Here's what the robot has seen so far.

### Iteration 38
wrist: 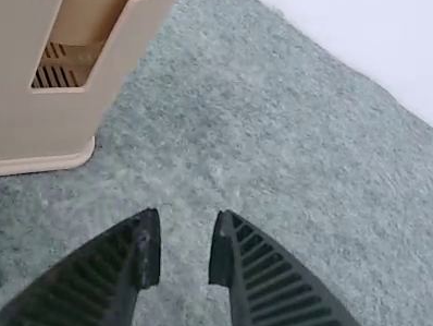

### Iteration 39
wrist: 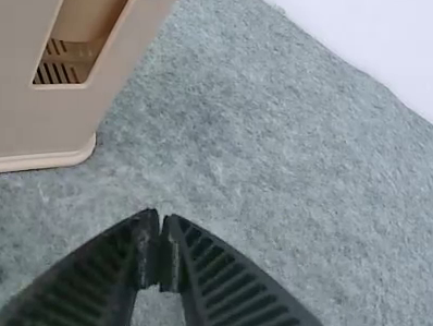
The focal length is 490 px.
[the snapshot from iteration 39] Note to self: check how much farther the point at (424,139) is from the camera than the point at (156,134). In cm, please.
14 cm
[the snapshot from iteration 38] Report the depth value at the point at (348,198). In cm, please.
31 cm
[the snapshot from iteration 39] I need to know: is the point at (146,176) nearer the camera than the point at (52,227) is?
no
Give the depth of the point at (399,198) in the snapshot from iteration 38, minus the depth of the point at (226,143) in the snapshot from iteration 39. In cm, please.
6 cm
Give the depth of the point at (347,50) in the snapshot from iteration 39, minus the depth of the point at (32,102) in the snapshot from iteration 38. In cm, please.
26 cm
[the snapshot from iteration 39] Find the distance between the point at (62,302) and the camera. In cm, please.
9 cm
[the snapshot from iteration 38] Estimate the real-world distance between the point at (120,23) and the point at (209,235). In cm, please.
12 cm
